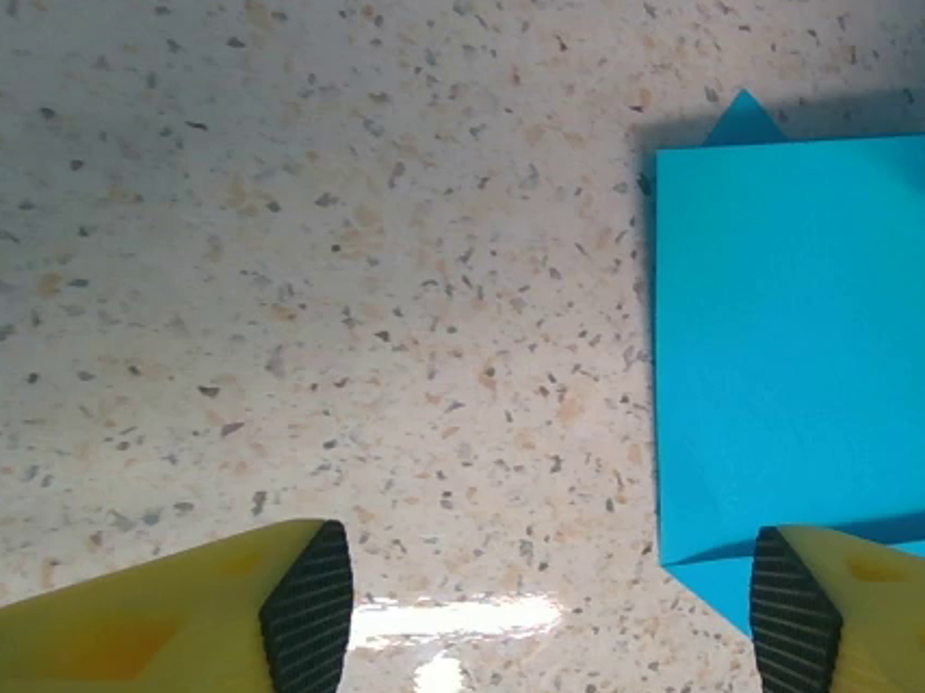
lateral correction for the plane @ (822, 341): Right
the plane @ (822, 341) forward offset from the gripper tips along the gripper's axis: 102mm
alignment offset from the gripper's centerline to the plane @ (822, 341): 64mm to the right, then 37mm down
